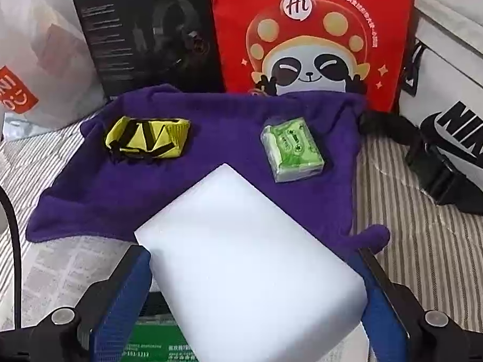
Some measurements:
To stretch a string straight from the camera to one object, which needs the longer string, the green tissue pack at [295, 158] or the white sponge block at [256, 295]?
The green tissue pack
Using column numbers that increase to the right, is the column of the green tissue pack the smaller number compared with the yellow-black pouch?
No
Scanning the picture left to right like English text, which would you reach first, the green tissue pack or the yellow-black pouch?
The yellow-black pouch
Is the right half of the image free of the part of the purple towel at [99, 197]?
Yes
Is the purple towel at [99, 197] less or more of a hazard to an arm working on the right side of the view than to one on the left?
Less
